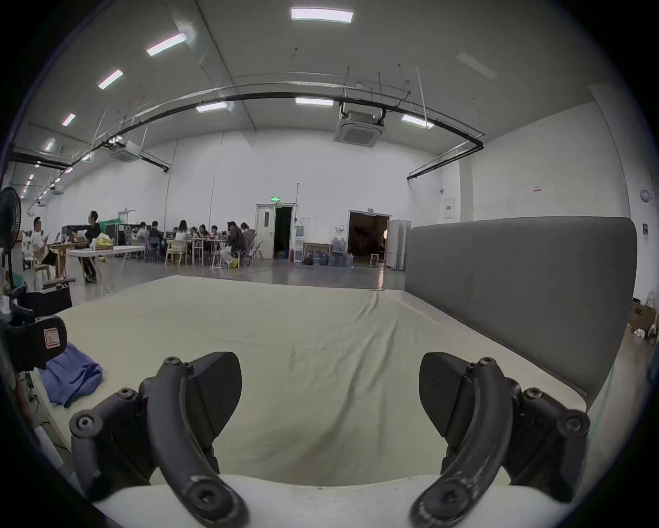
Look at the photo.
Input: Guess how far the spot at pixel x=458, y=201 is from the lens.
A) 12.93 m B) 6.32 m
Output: B)
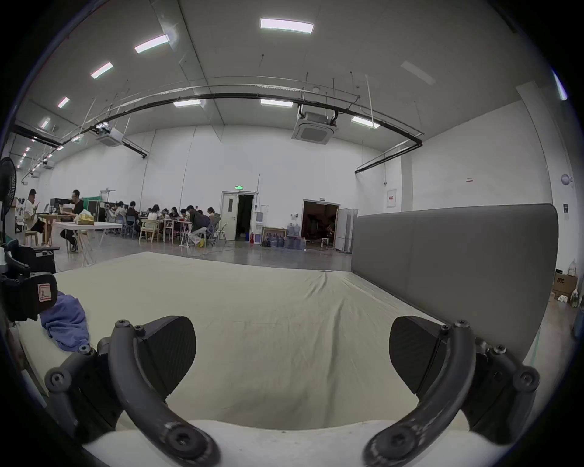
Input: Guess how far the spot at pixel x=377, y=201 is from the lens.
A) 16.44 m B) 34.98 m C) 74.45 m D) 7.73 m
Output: D)
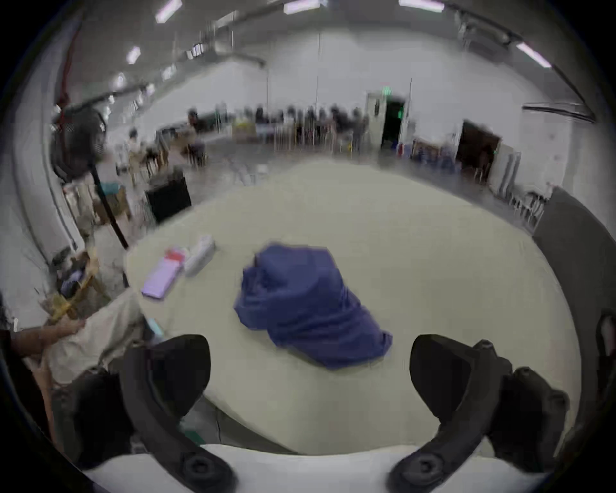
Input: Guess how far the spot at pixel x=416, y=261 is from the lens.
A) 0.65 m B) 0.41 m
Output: B)
